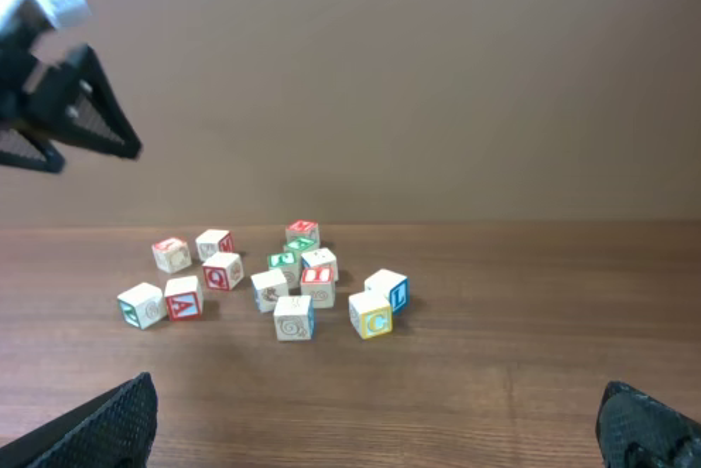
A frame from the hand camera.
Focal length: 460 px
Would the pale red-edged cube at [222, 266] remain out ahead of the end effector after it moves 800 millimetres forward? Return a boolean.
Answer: false
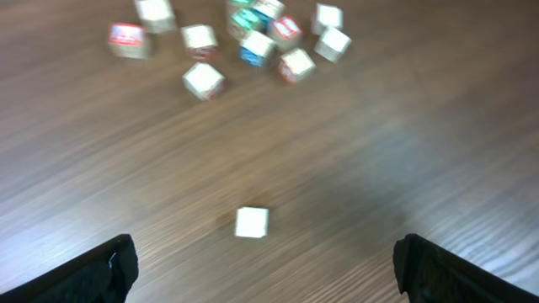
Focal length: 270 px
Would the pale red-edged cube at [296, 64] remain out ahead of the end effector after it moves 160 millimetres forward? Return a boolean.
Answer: true
